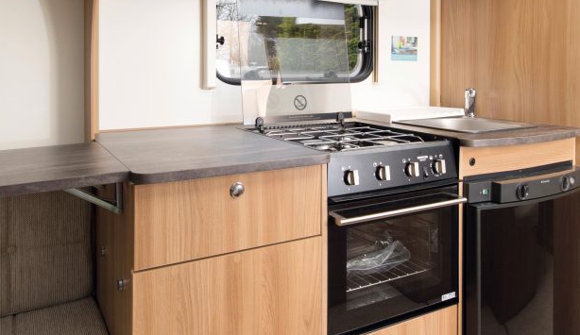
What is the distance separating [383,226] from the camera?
1641 millimetres

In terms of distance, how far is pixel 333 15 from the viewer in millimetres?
2328

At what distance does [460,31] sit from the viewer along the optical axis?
8.26 feet

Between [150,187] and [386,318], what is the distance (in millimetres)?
904

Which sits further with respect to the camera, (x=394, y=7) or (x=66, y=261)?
(x=394, y=7)

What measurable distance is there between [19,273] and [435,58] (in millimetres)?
2139

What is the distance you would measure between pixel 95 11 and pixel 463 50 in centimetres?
174

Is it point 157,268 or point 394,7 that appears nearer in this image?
point 157,268

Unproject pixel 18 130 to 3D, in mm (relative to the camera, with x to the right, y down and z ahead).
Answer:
(-948, -128, 1724)

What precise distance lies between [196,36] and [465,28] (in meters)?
1.35

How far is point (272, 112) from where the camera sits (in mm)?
2014

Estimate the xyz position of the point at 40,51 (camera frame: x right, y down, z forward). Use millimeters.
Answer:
(-875, -407, 1727)

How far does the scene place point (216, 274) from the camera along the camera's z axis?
1311 millimetres

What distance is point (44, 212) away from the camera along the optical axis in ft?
5.30

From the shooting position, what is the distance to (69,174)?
44.7 inches

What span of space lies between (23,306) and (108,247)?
0.38m

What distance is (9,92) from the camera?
1696mm

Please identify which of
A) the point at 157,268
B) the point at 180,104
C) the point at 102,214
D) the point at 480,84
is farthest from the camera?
the point at 480,84

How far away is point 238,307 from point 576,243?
142 cm

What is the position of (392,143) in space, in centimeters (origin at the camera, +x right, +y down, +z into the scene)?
(34, -8, 170)

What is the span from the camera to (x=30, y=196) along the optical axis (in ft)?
5.22

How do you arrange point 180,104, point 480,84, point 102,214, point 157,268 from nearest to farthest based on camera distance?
1. point 157,268
2. point 102,214
3. point 180,104
4. point 480,84

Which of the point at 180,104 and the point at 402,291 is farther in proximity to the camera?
the point at 180,104
